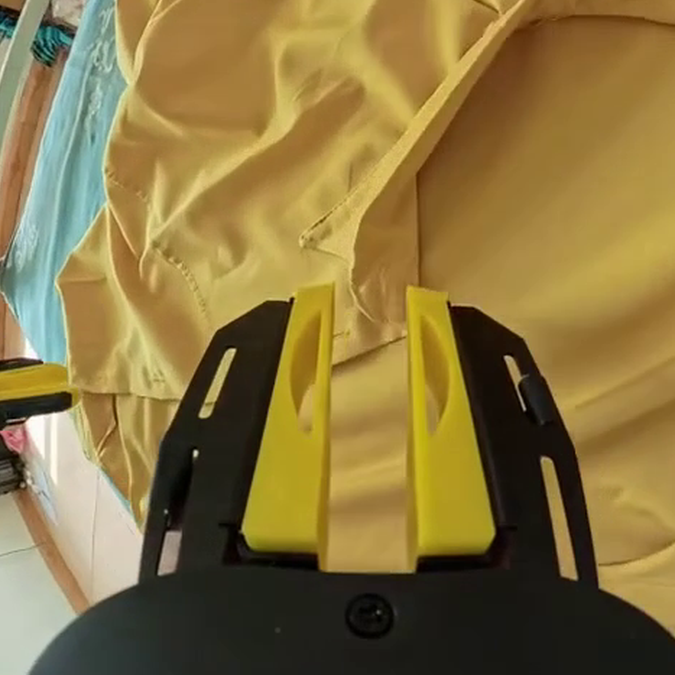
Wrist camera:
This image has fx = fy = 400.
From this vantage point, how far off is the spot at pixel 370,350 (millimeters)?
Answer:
214mm
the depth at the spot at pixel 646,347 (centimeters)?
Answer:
13.2cm
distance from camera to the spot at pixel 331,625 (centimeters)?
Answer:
4.7cm
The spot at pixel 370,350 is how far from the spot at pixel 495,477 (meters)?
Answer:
0.147m
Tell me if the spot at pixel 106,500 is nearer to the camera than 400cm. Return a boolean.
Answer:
true
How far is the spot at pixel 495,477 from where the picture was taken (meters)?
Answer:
0.069m
